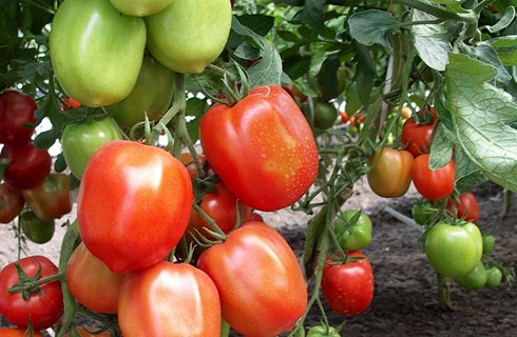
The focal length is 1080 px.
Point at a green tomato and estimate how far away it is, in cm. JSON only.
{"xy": [146, 95], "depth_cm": 67.6}
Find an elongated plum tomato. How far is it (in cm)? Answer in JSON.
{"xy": [133, 204], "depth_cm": 59.2}
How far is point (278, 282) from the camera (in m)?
0.642
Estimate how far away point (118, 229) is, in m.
0.587
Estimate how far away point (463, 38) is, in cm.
71.0
